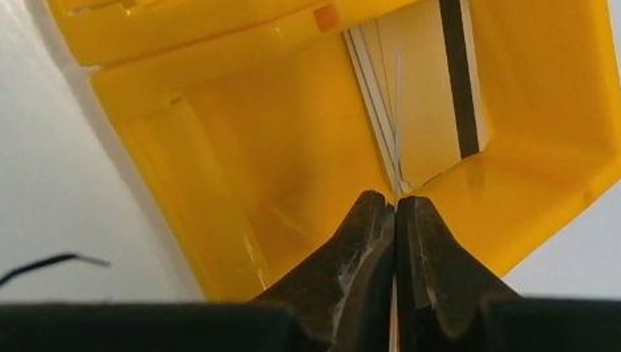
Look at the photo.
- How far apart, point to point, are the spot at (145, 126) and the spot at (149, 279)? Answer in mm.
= 73
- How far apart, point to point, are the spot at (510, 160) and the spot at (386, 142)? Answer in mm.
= 60
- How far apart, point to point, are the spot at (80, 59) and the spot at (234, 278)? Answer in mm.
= 85
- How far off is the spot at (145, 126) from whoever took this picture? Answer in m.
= 0.186
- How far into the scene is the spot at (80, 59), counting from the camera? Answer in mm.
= 178
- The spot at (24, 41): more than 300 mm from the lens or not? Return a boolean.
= false
